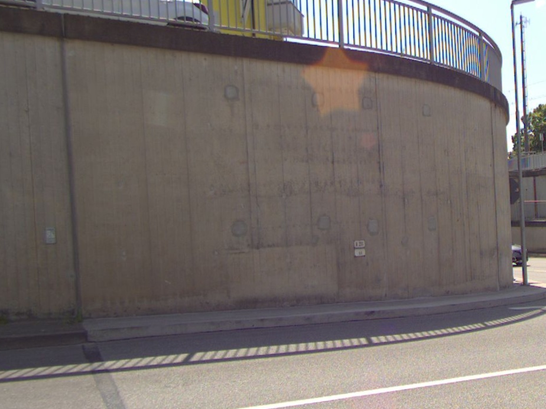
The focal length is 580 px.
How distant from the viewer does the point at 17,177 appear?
28.8ft

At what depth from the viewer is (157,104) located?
9469 millimetres

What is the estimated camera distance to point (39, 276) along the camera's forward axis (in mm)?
8780

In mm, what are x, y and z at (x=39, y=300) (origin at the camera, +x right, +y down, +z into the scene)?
(-3204, 1305, 8813)

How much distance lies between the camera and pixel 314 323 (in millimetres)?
8998

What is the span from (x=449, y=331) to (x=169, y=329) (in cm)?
393

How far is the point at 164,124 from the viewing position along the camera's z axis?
9.51 metres

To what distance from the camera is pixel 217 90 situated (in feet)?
32.4

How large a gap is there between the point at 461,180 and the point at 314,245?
13.7 ft

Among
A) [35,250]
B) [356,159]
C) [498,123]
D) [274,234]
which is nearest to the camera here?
[35,250]

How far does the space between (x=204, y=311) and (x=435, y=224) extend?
515 centimetres

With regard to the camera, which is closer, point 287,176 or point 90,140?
point 90,140

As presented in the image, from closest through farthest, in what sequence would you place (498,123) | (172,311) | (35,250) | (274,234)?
(35,250) → (172,311) → (274,234) → (498,123)

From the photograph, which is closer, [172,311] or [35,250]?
[35,250]

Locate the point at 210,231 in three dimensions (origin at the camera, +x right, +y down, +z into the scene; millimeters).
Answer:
(-971, 426, 9696)

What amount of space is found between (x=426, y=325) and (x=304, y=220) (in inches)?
116

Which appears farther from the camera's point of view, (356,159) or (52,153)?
(356,159)

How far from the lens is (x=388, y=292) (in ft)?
36.0

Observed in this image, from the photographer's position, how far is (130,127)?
9.32 m

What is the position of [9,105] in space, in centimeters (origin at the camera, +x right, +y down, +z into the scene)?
(-353, -128, 879)

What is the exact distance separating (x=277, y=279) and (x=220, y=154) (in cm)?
222

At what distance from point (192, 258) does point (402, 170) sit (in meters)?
4.41

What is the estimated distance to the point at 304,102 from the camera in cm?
1043
